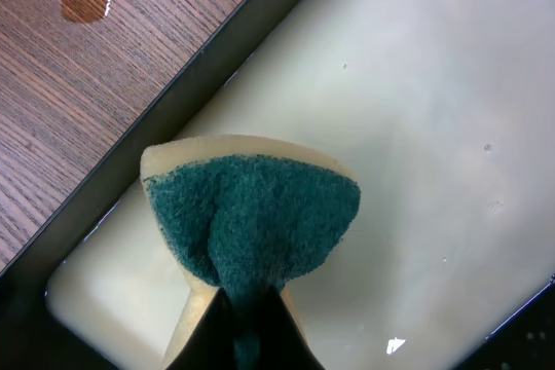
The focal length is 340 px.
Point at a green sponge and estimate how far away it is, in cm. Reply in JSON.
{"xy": [256, 209], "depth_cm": 8.4}
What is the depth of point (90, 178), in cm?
10.4
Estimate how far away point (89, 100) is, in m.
0.14
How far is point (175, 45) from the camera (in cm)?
14.0
